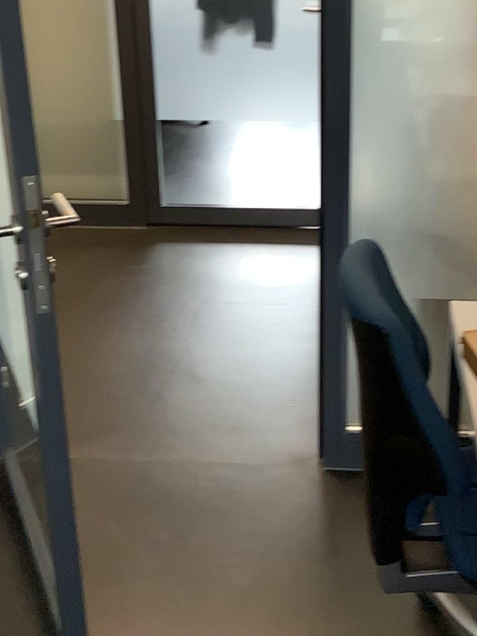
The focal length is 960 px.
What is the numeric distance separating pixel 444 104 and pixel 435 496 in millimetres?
1088

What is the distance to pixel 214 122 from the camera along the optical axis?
4.32 meters

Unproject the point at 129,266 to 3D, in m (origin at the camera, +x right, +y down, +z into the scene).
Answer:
(-0.46, -0.22, 4.09)

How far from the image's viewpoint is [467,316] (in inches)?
69.8

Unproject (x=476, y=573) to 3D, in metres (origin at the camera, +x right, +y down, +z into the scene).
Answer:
(0.41, 0.44, 1.69)

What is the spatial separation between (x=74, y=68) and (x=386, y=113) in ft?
7.83

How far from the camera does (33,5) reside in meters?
4.23

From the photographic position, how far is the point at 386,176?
244 centimetres

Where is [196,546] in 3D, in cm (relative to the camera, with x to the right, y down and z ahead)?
(-10, 56, 247)

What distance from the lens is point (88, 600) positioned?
2313 millimetres

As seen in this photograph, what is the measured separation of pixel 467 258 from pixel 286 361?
3.35ft

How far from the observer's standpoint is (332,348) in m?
2.60

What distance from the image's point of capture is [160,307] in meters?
3.72

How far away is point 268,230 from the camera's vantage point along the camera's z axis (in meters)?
4.29

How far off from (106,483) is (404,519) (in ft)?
3.67

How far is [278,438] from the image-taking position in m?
2.90
